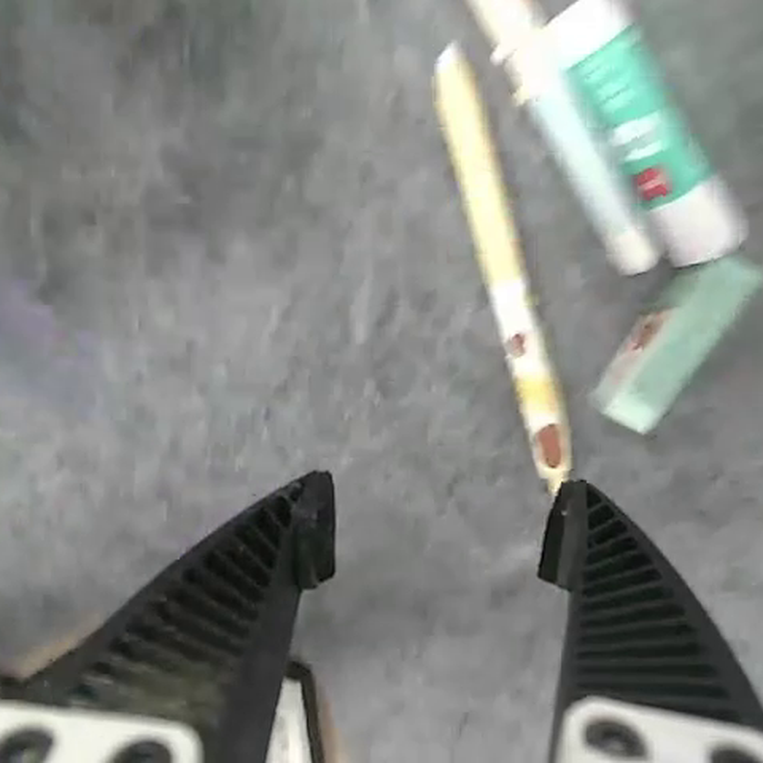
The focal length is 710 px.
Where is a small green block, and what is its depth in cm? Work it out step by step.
Location: (670, 340)
Endpoints: (612, 418), (736, 257)
Span in the image = √((736 - 612)² + (418 - 257)²) = 203 px
True span ≈ 6.1 cm
Depth = focal length · true span / span in the image = 710 · 6.1 / 203 = 21.3 cm
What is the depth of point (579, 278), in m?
0.23
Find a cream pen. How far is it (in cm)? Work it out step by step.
Location: (495, 271)
Endpoints: (482, 274), (523, 263)
Span in the image = √((523 - 482)² + (274 - 263)²) = 42 px
True span ≈ 1.4 cm
Depth = focal length · true span / span in the image = 710 · 1.4 / 42 = 23.7 cm
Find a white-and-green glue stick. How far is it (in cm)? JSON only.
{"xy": [630, 134], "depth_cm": 20.7}
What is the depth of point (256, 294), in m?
0.23
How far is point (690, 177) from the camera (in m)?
0.21
